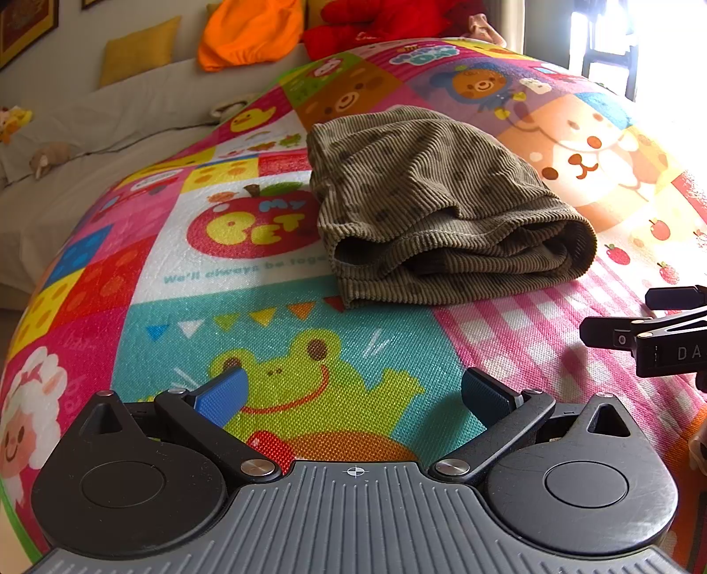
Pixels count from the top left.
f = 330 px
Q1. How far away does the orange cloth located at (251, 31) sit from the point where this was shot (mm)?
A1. ~803 millimetres.

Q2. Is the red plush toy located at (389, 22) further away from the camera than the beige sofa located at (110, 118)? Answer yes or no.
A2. No.

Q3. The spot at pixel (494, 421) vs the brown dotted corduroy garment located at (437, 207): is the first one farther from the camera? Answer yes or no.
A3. No.

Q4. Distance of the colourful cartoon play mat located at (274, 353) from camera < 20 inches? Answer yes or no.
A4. Yes.

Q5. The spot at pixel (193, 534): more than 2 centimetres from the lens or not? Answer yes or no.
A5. Yes.

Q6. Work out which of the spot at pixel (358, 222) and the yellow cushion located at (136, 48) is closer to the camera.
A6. The spot at pixel (358, 222).

